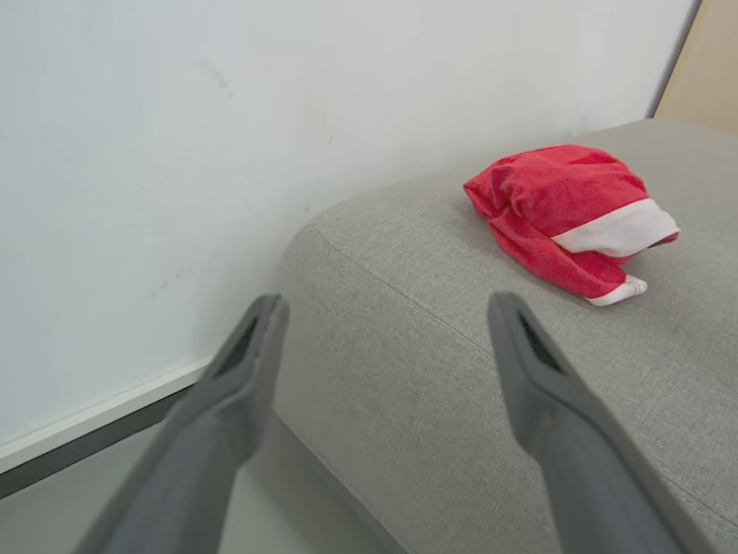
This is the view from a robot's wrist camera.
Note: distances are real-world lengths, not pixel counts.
pixel <422, 66> ↔ pixel <468, 511> distance: 57 cm
pixel <468, 511> camera distance: 38 cm
distance from camera to pixel <734, 81>: 125 cm
pixel <422, 66> depth (from camera): 69 cm
